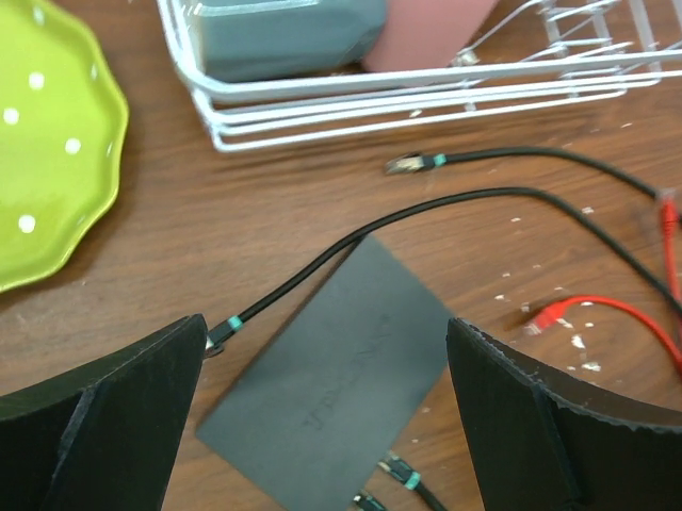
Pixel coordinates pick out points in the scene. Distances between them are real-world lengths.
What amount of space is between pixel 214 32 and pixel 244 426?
206mm

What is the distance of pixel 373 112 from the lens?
28.4 centimetres

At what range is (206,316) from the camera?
0.845 feet

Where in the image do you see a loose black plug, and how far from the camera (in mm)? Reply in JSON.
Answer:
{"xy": [410, 163], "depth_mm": 307}

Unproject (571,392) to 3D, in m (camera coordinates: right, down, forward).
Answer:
(0.044, 0.026, 0.081)

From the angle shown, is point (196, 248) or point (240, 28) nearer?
point (240, 28)

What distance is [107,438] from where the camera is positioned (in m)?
0.086

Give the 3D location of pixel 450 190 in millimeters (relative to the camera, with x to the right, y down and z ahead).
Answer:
(81, -54, 327)

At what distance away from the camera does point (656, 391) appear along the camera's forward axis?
36.4cm

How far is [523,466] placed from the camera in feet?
0.282

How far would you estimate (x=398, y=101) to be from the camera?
290 millimetres

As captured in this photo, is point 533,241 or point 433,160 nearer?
point 433,160

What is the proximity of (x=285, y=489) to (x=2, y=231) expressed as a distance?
21.0 centimetres

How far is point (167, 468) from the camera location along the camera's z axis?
0.383ft

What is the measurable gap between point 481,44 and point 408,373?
282 mm

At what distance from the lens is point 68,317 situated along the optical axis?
0.769 feet

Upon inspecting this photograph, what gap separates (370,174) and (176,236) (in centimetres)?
14.2

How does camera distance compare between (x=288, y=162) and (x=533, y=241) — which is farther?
(x=533, y=241)
